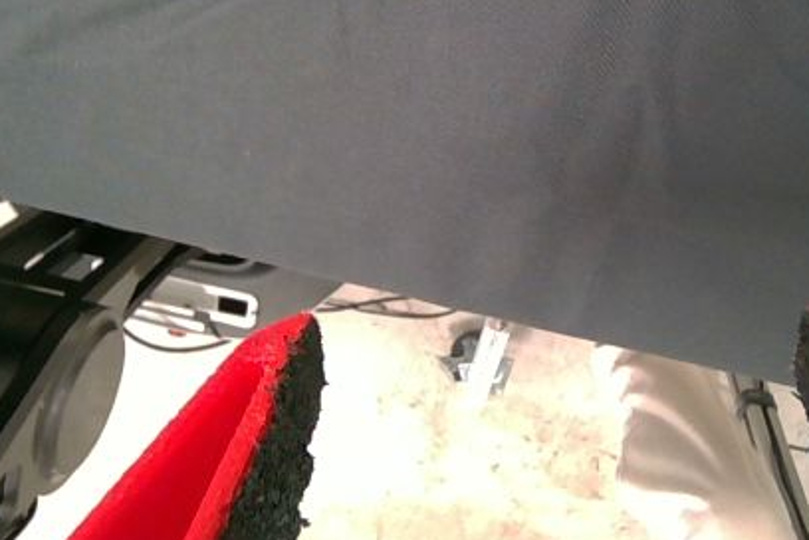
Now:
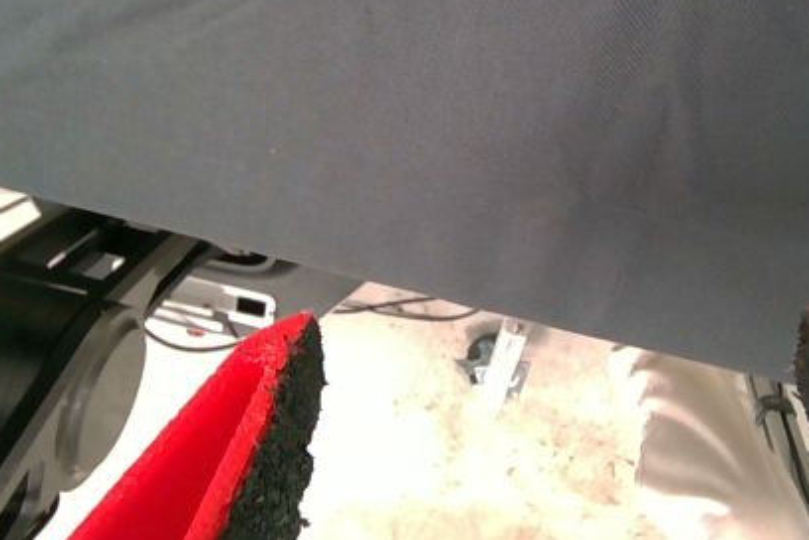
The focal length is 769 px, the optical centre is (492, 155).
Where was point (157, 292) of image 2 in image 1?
[136, 293]
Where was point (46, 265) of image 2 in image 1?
[23, 266]
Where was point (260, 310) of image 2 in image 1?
[242, 310]
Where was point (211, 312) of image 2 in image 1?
[192, 312]
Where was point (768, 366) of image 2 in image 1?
[748, 362]
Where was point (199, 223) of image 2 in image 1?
[173, 225]
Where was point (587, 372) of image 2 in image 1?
[571, 367]
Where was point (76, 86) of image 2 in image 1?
[46, 88]
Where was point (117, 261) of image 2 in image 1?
[96, 261]
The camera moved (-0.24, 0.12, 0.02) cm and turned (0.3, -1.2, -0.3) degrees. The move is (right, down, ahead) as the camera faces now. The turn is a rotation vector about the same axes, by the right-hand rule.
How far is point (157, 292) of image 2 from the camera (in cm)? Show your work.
Same point in image 1: (136, 293)
Lens distortion: small
With the camera's turn undone = (136, 293) rotated by (-0.3, 1.2, 0.3) degrees = (154, 294)
Parallax in x = 154 − 157 = -3 px, too small to triangulate
Estimated depth ≈ 67.5 cm
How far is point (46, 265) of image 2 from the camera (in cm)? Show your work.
Same point in image 1: (23, 266)
Lens distortion: small
With the camera's turn undone = (23, 266) rotated by (-0.3, 1.2, 0.3) degrees = (44, 266)
Parallax in x = 44 − 46 = -2 px, too small to triangulate
Estimated depth ≈ 64.5 cm
